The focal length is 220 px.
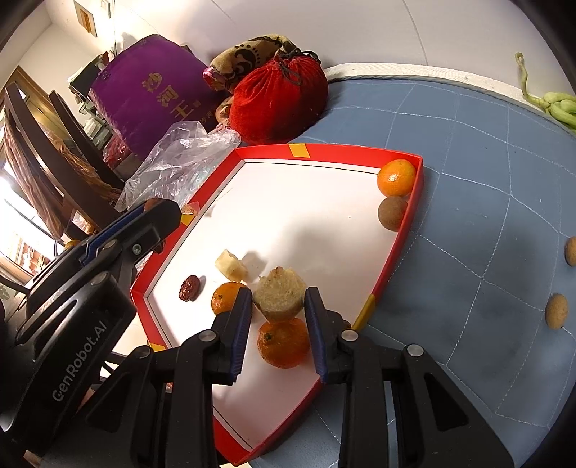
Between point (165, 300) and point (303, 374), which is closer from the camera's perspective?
point (303, 374)

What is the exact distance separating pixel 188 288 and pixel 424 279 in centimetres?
21.4

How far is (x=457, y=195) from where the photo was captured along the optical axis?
130 millimetres

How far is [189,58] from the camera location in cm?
37.2

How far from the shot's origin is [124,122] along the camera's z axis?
362mm

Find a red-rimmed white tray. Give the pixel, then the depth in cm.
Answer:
(396, 245), 12.1 cm

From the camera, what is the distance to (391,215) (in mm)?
140

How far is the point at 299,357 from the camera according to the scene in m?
0.120

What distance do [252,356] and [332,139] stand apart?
24.5cm

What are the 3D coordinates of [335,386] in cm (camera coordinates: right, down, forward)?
(3.8, 9.7, 11.4)

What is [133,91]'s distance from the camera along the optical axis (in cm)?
31.5

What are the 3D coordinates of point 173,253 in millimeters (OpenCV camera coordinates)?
(-146, 26, 289)

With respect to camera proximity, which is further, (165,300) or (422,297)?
(165,300)

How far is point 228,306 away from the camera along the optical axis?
15.5 centimetres

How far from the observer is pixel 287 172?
0.827 ft

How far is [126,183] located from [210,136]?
0.276 metres

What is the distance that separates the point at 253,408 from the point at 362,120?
312 millimetres

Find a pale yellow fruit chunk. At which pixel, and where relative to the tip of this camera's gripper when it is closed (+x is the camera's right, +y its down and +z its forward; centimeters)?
[280, 298], offset (0.1, -0.4, -1.9)

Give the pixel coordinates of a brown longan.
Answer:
[392, 212]

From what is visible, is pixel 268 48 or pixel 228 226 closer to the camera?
pixel 228 226
